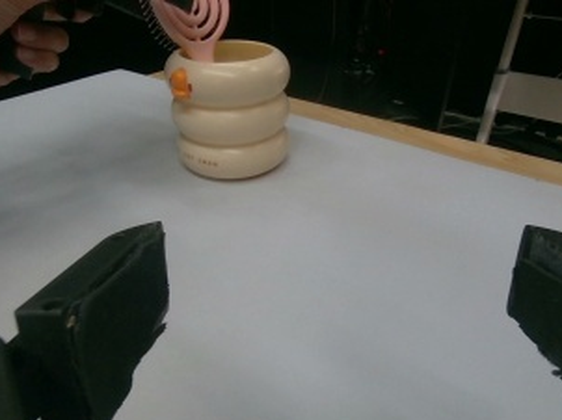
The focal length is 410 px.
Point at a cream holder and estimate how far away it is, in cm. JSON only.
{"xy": [229, 105], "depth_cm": 31.1}
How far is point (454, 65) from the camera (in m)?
1.539
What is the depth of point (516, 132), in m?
1.902
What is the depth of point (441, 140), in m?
0.478
